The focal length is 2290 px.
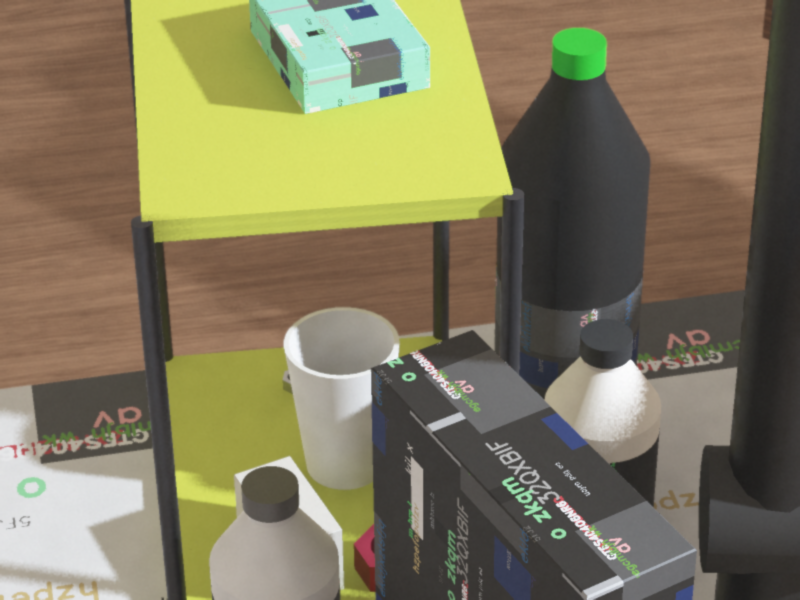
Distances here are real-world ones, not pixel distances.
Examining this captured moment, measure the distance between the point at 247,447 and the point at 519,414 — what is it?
0.436 metres

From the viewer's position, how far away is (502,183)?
1.159 metres

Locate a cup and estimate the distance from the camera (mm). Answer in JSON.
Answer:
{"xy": [337, 398], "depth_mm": 1372}

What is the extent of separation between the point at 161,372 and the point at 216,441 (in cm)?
28.3

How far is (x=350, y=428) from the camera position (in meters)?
1.391

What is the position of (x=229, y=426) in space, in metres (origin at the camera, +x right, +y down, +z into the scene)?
(-0.110, 0.082, 1.477)

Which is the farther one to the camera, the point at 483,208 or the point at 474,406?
the point at 483,208

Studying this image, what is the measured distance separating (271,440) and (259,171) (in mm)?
334

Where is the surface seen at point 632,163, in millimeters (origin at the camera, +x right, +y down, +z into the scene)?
(132, -78, 1302)

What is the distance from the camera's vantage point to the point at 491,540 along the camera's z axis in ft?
3.363

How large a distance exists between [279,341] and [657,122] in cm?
72.6

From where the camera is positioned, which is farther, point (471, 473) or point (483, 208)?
point (483, 208)

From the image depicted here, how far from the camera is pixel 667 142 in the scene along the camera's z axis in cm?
325.2

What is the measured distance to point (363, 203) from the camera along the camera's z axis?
1146 millimetres

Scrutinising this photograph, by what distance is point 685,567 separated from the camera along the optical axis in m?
0.984

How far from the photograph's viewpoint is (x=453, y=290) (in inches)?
117.19

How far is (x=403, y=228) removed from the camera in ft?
10.135

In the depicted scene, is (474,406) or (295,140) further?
(295,140)
